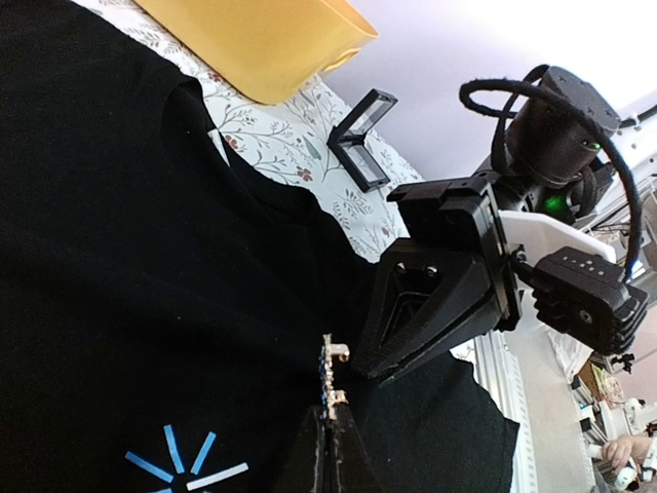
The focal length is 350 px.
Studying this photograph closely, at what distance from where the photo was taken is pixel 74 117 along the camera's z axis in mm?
157

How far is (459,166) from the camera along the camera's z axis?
2.030ft

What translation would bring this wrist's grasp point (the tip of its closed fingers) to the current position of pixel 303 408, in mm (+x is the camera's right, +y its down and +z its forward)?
(-12, 34, 72)

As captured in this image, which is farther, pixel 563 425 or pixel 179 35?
pixel 563 425

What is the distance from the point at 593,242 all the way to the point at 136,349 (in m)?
0.200

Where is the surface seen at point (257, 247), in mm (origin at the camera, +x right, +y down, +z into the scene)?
(-41, 3, 205)

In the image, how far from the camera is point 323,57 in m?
0.281

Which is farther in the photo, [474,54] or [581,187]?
[474,54]

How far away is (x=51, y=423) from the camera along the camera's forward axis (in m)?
0.086

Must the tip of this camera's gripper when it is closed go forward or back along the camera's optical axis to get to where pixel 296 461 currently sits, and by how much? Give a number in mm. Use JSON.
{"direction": "back", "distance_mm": 29}

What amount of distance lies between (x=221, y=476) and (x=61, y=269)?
0.108 m

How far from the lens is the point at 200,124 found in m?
0.213

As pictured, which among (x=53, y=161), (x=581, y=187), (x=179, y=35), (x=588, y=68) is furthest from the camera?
(x=588, y=68)

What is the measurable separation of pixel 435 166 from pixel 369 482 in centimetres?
62.8

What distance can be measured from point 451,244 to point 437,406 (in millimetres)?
147

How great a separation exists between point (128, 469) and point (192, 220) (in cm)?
13.0

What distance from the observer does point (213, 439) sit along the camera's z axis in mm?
126

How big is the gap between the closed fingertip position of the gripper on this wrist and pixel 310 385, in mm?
88

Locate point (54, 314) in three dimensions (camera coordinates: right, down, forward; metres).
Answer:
(-0.106, 0.029, 0.107)

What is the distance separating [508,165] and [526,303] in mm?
554

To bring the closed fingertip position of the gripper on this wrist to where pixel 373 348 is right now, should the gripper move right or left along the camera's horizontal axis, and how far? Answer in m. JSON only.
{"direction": "right", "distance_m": 0.022}

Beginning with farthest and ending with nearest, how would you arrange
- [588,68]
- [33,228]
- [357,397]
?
1. [588,68]
2. [357,397]
3. [33,228]

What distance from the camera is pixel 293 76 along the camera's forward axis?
0.962 feet

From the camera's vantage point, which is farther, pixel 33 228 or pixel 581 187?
pixel 581 187

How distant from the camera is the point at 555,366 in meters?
0.598

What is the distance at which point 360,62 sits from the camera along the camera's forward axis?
1.662ft

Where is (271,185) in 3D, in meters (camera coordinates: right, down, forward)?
(-0.039, -0.041, 0.251)
